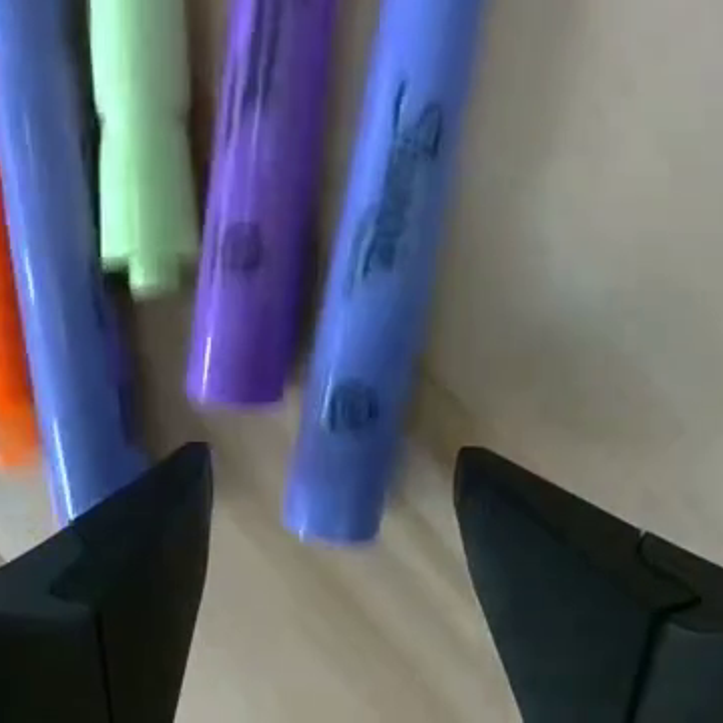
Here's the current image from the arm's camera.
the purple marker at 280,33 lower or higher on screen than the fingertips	Higher.
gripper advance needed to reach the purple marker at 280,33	23 mm.
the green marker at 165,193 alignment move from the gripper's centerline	Left by 31 mm; up by 45 mm.
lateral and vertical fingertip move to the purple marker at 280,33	Left by 11 mm; up by 71 mm.
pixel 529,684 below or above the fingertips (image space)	Below.
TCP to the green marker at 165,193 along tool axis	21 mm.
